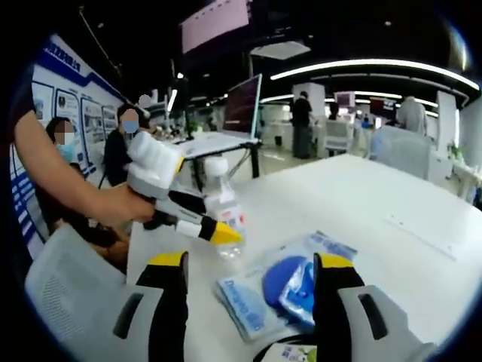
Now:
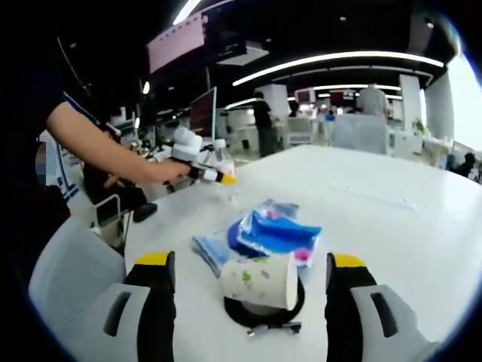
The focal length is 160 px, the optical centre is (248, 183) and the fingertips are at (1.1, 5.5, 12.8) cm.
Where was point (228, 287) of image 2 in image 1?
out of view
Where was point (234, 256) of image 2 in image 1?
[271, 317]
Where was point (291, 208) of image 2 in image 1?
[348, 253]
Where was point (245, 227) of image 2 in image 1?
[293, 285]
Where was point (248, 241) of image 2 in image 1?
[293, 306]
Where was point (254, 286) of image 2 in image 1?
out of view
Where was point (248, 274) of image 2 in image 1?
out of view
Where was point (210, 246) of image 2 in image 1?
[239, 296]
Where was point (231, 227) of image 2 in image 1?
[269, 270]
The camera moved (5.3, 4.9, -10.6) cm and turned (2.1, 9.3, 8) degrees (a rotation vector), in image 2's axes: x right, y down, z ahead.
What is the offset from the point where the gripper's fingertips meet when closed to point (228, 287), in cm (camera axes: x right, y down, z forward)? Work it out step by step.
Match in image 1: out of view, so can't triangulate
Estimated depth ≈ 15.5 cm
Right of the camera ≈ -2.3 cm
Down from the camera ≈ 12.0 cm
Offset = (right, down, depth) - fingertips = (-2.3, 12.0, 15.5) - (1.1, 5.5, 12.8) = (-3.4, 6.5, 2.7) cm
Would closing now pinch that exact spot? no
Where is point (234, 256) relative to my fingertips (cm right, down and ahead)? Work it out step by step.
Match in image 1: (271, 317)
Lens distortion: too large to triangulate
Estimated depth ≈ 26.0 cm
Right of the camera ≈ -2.5 cm
Down from the camera ≈ 12.7 cm
Offset = (right, down, depth) - fingertips = (-2.5, 12.7, 26.0) - (1.1, 5.5, 12.8) = (-3.6, 7.2, 13.2) cm
Would closing now pinch that exact spot? no
